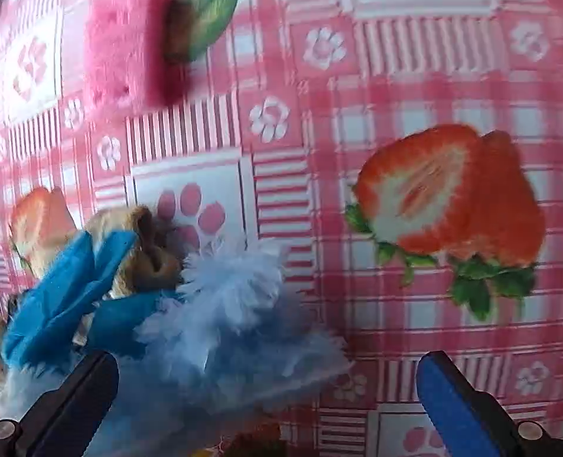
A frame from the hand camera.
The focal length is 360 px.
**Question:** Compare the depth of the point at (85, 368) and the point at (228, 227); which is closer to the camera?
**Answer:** The point at (85, 368)

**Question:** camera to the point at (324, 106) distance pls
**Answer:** 14.0 centimeters

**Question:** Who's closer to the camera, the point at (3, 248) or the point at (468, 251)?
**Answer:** The point at (468, 251)

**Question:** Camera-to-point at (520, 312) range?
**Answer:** 12.8 centimeters

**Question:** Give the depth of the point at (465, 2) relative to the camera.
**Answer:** 11.5 centimeters

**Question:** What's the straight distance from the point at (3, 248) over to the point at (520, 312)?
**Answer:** 32.1 centimeters

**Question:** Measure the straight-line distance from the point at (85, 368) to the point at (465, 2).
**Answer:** 18.8 centimeters

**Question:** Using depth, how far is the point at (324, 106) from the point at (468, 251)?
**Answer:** 8.2 centimeters

